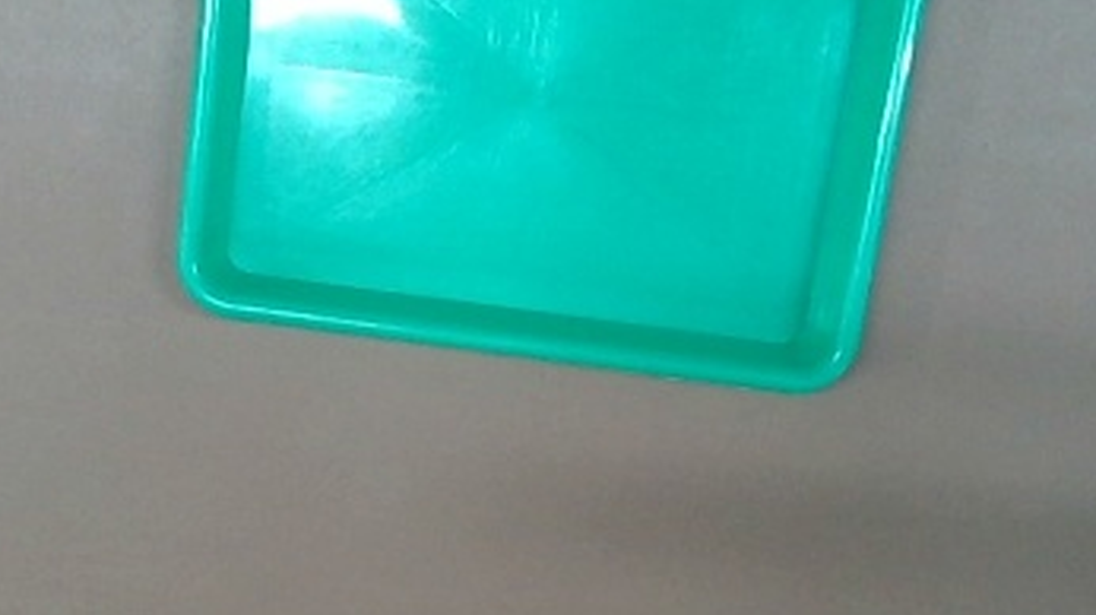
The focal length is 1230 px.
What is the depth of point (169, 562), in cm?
66.6
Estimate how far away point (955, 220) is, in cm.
61.0
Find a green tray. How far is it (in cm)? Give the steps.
Location: (552, 90)
Edges: (200, 49), (898, 130)
Apparent size = √((898 − 200)² + (130 − 49)²) = 703 px
Actual size ≈ 33.6 cm
Distance = focal length × actual size ÷ apparent size = 1230 × 33.6 ÷ 703 = 58.8 cm
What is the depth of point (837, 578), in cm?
64.7
